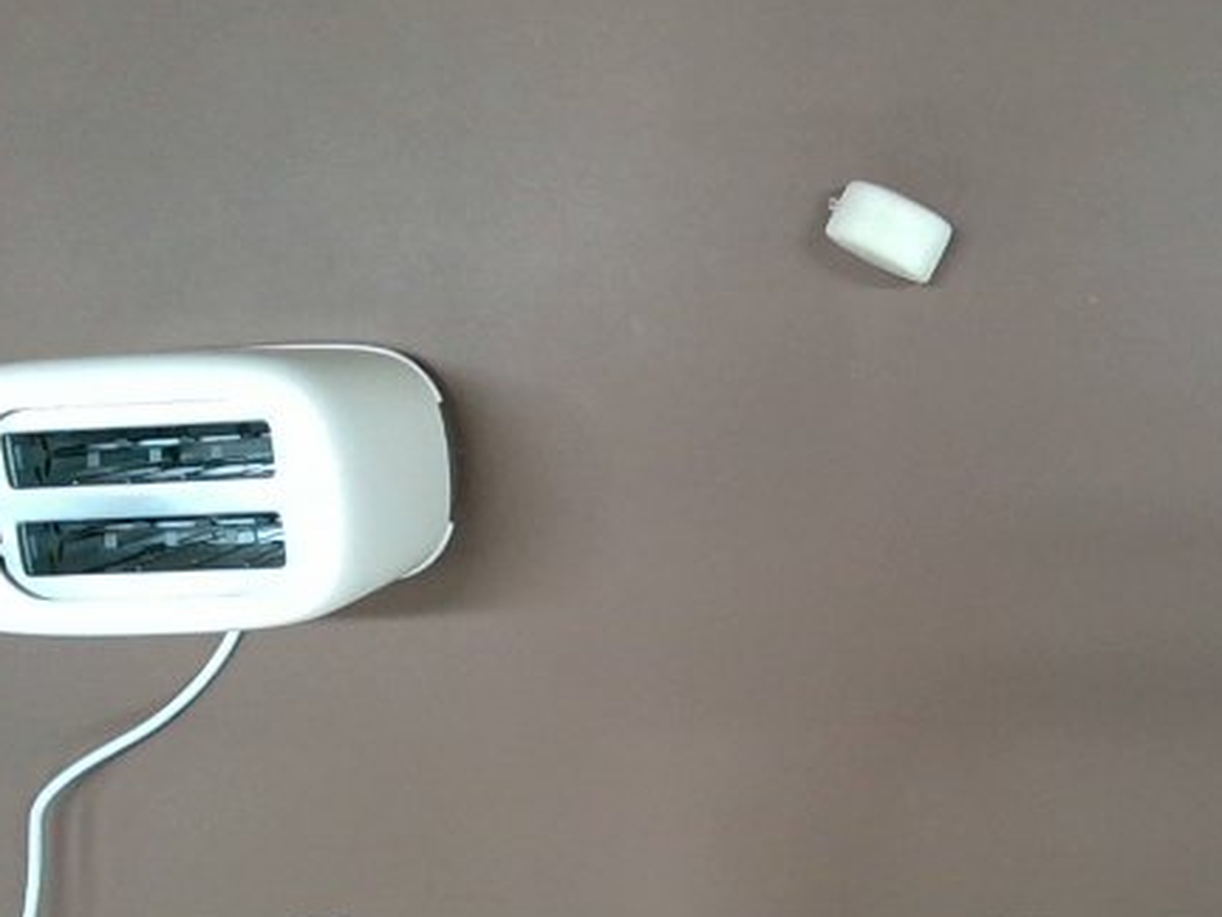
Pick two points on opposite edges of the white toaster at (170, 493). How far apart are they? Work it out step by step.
Physical size ≈ 13.0 cm
Opposite edges: (161, 356), (180, 635)
Apparent size = √((180 − 161)² + (635 − 356)²) = 280 px
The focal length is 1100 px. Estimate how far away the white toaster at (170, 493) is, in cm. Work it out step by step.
Depth = focal length × physical size / apparent size = 1100 × 13.0 / 280 = 51.1 cm
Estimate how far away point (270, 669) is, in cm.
68.0
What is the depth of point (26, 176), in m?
0.629
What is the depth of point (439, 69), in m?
0.607
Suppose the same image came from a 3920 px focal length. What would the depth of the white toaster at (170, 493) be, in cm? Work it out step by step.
Depth = focal length × physical size / apparent size = 3920 × 13.0 / 280 = 182.0 cm
